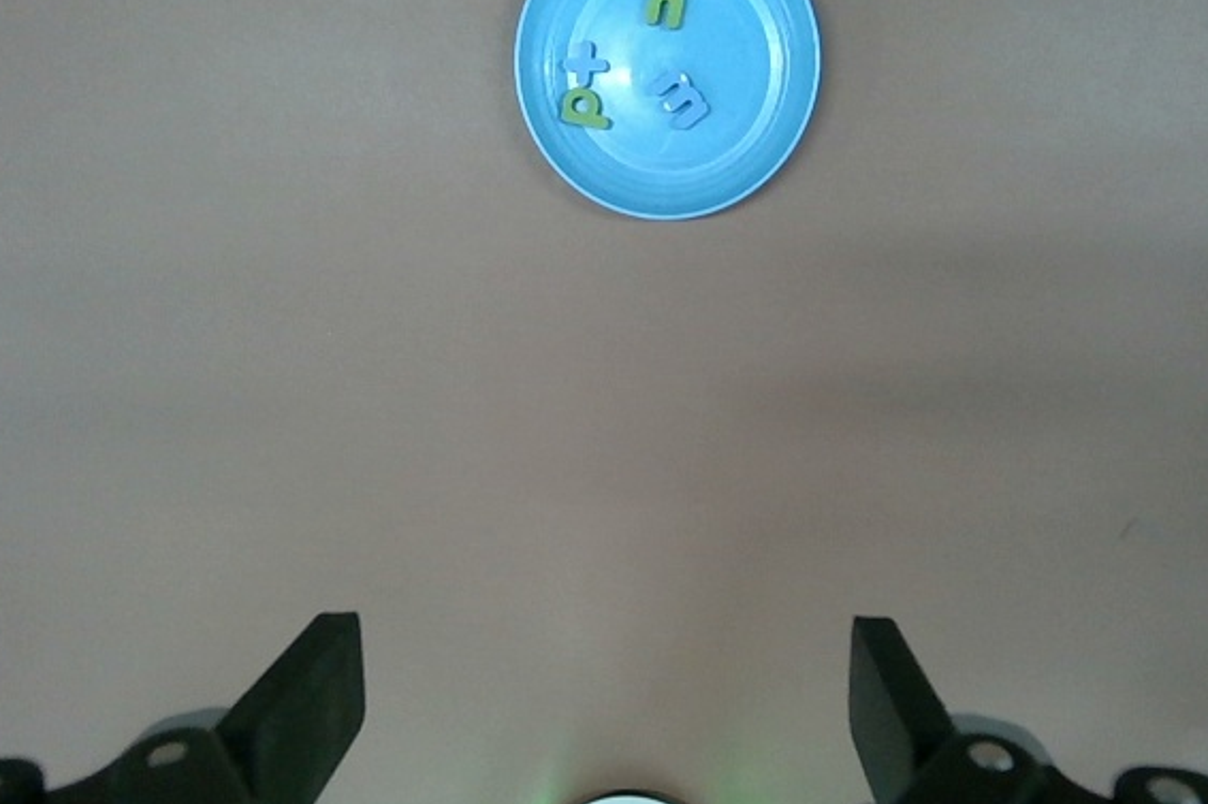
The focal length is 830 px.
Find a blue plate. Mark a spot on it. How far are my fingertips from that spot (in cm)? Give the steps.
Where the fingertips would meet: at (605, 662), depth ~ 16.4 cm
Blue plate: at (666, 52), depth ~ 55.5 cm
Forward = object depth - fingertip depth = 55.5 - 16.4 = 39.1 cm
Right of the fingertips ~ 1.7 cm
Down from the fingertips ~ -26.3 cm
Straight-line distance = sqrt(forward**2 + right**2 + down**2) = sqrt(39.1**2 + 1.7**2 + (-26.3)**2) = 47.2 cm
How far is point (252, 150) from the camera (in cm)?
58.8
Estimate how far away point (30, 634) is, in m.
0.69
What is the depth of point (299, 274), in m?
0.61
